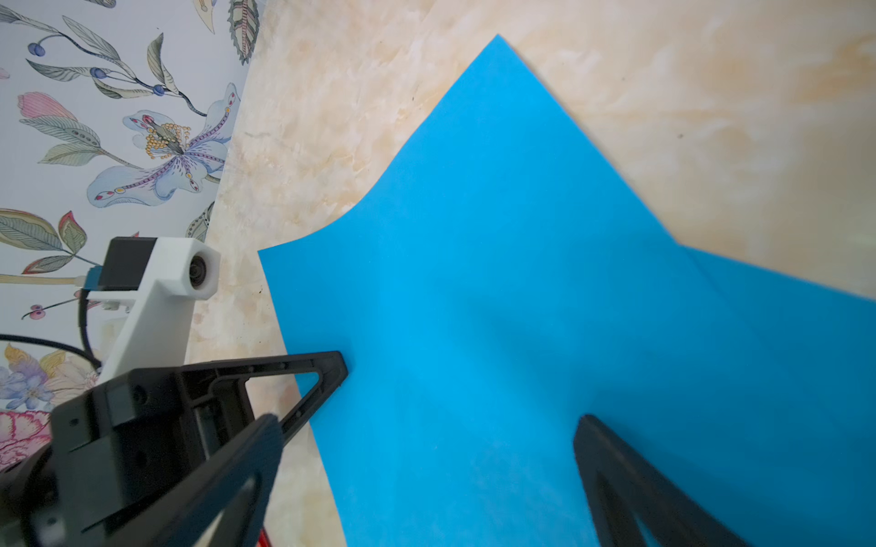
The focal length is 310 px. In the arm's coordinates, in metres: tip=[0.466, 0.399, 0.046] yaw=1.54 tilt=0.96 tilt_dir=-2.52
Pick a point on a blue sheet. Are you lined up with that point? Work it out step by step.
Blue sheet: pixel (512, 304)
Going straight down, the gripper lands at: (482, 423)
Gap right in the picture ≈ 0.015 m
Gap up in the picture ≈ 0.040 m
Picture right, in the arm's axes = (cos(yaw), sin(yaw)) = (cos(1.54), sin(1.54)) = (0.031, 1.000)
Picture up, in the arm's axes = (-sin(yaw), cos(yaw)) = (-1.000, 0.031)
Move = gap right × picture right + gap up × picture up = 0.015 × (0.031, 1.000) + 0.040 × (-1.000, 0.031) = (-0.040, 0.016) m
Target = tip + move = (0.466, 0.399) + (-0.040, 0.016) = (0.426, 0.415) m
Length of the move = √((-0.040)² + 0.016²) = 0.043 m
Lined up (within 0.02 m)? 0.043 ≥ 0.02, so no
